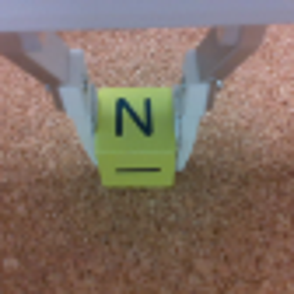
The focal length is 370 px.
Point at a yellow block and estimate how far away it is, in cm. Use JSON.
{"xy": [134, 141], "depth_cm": 16.3}
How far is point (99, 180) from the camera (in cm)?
18.4
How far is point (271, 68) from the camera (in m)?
0.218
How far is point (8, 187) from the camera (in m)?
0.184
